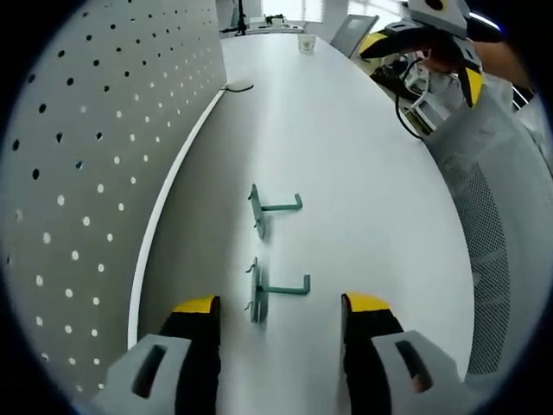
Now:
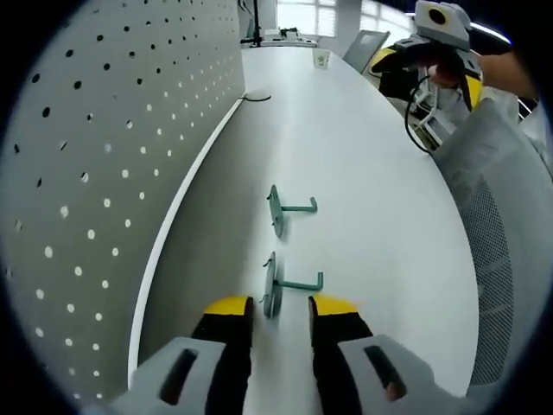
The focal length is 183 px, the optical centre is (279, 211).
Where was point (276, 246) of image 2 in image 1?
[259, 249]
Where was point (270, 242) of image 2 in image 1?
[253, 245]
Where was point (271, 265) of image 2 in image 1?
[255, 271]
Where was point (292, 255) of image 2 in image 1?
[277, 257]
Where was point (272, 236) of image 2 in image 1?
[255, 238]
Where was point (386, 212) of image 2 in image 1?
[377, 206]
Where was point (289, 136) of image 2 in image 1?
[273, 127]
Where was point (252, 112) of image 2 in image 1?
[234, 103]
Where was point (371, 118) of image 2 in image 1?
[359, 105]
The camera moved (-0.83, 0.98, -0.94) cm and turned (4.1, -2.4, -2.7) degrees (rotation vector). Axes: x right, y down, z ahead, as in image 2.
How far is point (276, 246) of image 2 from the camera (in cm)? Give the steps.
Same point in image 1: (259, 249)
Lens distortion: small
With the camera's turn undone = (259, 249) rotated by (-4.1, 2.4, 2.7) degrees = (264, 262)
Disparity in y = 262 - 246 = 16 px
Pixels from centre = 262 - 211 = 51 px
Depth = (focal length * move down - pixels from centre * move ahead) / disparity = (183 * 0.98 - 51 * (-0.94)) / 16 = (179.34 - (-47.94)) / 16 = 227.28 / 16 = 14.2 cm
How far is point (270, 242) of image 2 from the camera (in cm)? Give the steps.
Same point in image 1: (253, 245)
Lens distortion: small
With the camera's turn undone = (253, 245) rotated by (-4.1, 2.4, 2.7) degrees = (259, 257)
Disparity in y = 257 - 242 = 15 px
Pixels from centre = 257 - 211 = 46 px
Depth = (focal length * move down - pixels from centre * move ahead) / disparity = (183 * 0.98 - 46 * (-0.94)) / 15 = (179.34 - (-43.24)) / 15 = 222.58 / 15 = 14.8 cm
